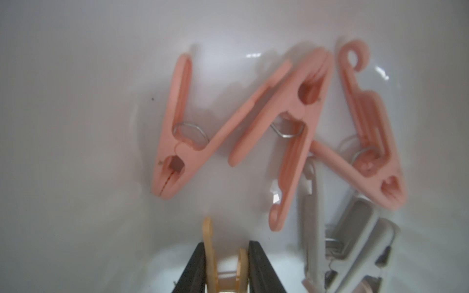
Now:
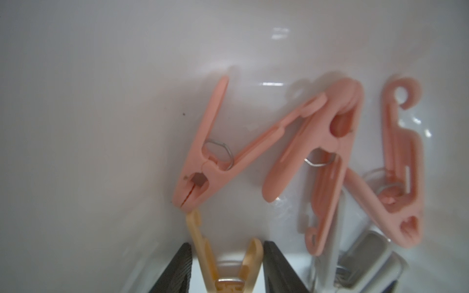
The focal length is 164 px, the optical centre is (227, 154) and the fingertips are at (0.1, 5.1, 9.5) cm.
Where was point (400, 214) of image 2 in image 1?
[378, 176]
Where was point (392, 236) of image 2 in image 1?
[375, 199]
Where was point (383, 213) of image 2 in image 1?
[359, 177]
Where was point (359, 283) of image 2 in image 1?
[352, 253]
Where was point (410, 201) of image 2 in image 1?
[385, 161]
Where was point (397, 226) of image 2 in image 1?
[378, 189]
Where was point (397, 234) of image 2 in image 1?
[379, 197]
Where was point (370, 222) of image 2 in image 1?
[356, 191]
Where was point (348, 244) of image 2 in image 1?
[337, 217]
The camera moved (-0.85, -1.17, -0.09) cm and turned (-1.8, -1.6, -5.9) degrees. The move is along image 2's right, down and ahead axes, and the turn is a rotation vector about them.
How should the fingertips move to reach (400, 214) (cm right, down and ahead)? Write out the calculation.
Same point in image 1: (378, 176)
Lens distortion: small, but non-square pixels can throw off triangulation
Depth by eye ≈ 7.8 cm
Right of the camera ≈ 8.3 cm
Down from the camera ≈ 2.6 cm
From the fingertips = (right, down, depth) − fingertips = (8.3, 2.6, 7.8) − (0.1, 5.1, 9.5) = (8.2, -2.5, -1.7) cm
Would the fingertips close on that exact spot? no
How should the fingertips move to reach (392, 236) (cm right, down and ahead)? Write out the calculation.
Same point in image 1: (375, 199)
Lens distortion: small, but non-square pixels can throw off triangulation
Depth by eye ≈ 8.2 cm
Right of the camera ≈ 8.3 cm
Down from the camera ≈ 3.8 cm
From the fingertips = (right, down, depth) − fingertips = (8.3, 3.8, 8.2) − (0.1, 5.1, 9.5) = (8.2, -1.3, -1.3) cm
Would the fingertips close on that exact spot? no
